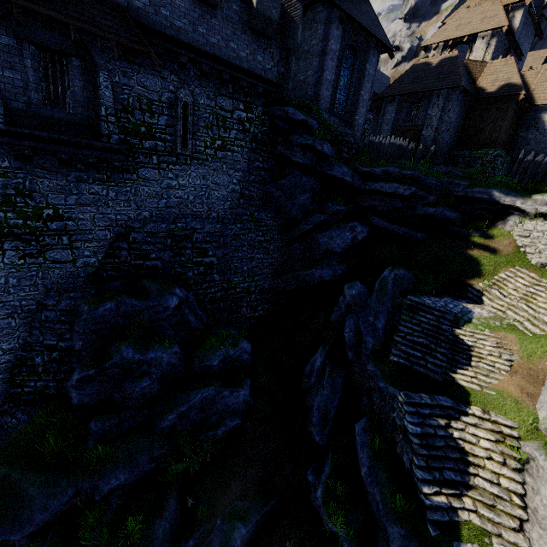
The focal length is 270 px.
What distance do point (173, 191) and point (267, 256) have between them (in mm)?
6784

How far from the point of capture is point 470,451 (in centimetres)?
955

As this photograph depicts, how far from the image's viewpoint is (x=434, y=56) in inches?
893

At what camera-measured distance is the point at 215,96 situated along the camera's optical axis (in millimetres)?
12945

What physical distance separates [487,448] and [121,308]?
47.7 feet

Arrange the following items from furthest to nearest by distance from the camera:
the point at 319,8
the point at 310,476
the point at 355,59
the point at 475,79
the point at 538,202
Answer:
1. the point at 475,79
2. the point at 355,59
3. the point at 538,202
4. the point at 319,8
5. the point at 310,476

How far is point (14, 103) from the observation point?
30.6 ft

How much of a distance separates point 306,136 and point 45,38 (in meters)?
11.2

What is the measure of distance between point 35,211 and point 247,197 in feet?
31.0

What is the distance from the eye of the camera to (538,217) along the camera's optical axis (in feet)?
53.3

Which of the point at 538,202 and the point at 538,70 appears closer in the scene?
the point at 538,202

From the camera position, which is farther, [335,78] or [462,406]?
[335,78]

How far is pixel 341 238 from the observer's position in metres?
16.8

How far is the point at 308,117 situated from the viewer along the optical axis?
14930 millimetres

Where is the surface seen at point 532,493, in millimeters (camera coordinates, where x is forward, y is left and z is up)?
(8516, -8077, -6852)

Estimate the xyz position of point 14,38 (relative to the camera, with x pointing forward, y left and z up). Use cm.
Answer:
(888, 839, 761)

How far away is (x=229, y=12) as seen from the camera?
11773 mm

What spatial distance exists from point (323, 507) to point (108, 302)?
1141cm

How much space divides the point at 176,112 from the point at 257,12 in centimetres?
566

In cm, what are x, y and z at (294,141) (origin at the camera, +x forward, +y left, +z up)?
(1520, -116, 734)

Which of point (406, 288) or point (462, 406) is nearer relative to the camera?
point (462, 406)

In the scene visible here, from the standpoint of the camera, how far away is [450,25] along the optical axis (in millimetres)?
25766

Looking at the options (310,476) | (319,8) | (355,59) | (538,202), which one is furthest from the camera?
(355,59)
